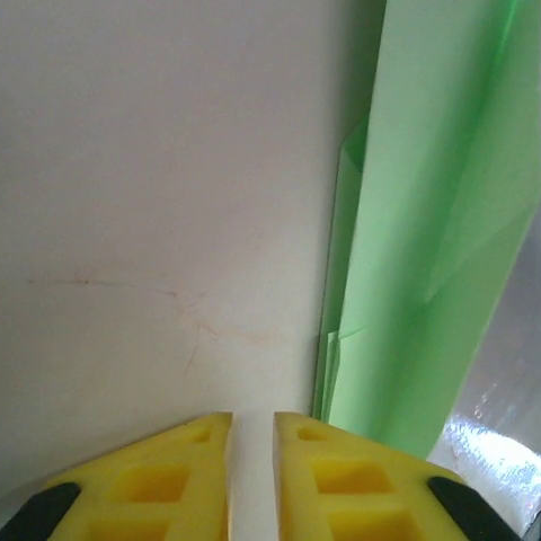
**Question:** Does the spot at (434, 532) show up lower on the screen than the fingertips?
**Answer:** Yes

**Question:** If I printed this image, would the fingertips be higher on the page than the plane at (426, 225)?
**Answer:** No

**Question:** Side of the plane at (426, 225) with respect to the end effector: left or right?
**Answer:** Right

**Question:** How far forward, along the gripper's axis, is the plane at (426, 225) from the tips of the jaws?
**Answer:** 2.2 inches

